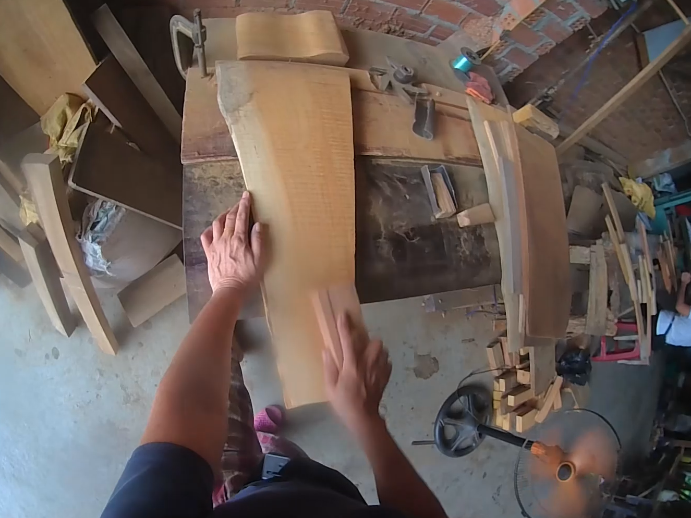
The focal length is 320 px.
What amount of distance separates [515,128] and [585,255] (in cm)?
109.0

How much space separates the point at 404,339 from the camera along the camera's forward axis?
1.354m

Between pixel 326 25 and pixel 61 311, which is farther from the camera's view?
pixel 61 311

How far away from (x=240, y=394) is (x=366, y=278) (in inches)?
19.24

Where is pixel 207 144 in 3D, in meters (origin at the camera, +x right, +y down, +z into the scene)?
(-0.231, -0.199, 0.487)

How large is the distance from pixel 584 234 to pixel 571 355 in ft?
2.569

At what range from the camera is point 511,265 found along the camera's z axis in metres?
0.606

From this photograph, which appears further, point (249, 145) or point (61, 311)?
point (61, 311)

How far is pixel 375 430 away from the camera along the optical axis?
0.392 metres

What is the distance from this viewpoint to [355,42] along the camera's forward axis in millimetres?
666

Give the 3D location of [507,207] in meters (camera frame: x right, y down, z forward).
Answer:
(0.340, -0.111, 0.608)

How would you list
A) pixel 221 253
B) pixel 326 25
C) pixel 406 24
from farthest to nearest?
1. pixel 406 24
2. pixel 326 25
3. pixel 221 253

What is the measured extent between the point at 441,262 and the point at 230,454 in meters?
0.565

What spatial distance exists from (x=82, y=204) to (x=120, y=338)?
1.924 feet

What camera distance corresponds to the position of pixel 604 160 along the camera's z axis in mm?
1906

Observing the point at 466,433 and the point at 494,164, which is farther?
the point at 466,433

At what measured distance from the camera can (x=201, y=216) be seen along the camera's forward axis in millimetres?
480

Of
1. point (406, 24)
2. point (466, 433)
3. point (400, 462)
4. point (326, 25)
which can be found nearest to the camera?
point (400, 462)

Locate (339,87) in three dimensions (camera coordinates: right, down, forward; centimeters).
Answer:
(-0.8, -33.0, 55.4)

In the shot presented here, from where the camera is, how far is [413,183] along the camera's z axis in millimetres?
630

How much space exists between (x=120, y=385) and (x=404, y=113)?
4.270ft

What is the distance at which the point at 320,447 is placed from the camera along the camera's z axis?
116.2 cm

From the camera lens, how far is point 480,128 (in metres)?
0.693
